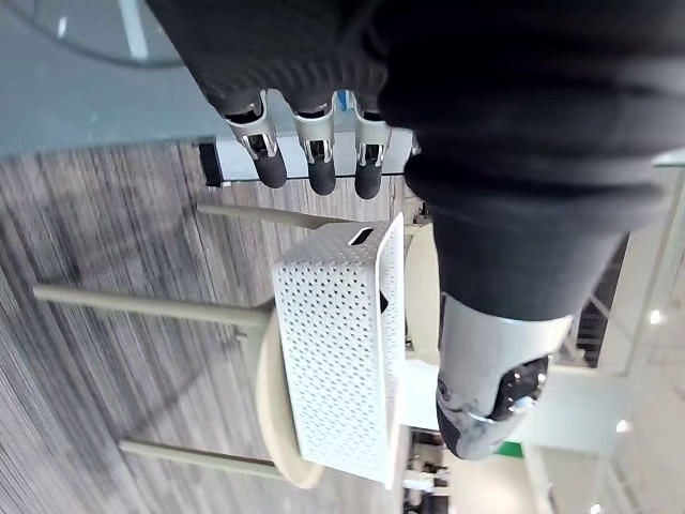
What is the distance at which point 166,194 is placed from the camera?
73.7 cm

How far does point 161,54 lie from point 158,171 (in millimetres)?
555

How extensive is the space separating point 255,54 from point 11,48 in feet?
1.169

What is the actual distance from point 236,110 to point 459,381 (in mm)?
116

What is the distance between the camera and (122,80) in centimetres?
25.3

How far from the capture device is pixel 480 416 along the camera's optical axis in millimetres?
96

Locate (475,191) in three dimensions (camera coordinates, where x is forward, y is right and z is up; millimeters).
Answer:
(54, 21, 13)

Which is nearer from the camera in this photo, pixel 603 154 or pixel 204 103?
pixel 603 154

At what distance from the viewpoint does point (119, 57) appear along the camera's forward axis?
0.246 metres

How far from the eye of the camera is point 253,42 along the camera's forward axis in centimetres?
6.3

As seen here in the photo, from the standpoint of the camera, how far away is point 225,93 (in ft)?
0.289

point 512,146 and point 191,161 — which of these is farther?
point 191,161

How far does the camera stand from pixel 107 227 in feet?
2.048

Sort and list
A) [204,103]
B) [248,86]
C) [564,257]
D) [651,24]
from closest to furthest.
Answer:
[651,24] < [564,257] < [248,86] < [204,103]

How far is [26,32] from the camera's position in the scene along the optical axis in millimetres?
254

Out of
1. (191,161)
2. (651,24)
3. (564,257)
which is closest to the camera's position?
(651,24)

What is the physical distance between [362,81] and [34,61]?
35.4cm

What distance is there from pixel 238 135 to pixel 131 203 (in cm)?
66.2

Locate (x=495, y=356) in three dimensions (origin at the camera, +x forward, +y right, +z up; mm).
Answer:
(77, 35, -22)

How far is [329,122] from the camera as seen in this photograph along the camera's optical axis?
14.7cm

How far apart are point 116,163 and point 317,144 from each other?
649mm

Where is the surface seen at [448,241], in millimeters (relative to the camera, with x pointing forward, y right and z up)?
(67, 21, 5)

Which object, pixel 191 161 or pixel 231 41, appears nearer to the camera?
pixel 231 41
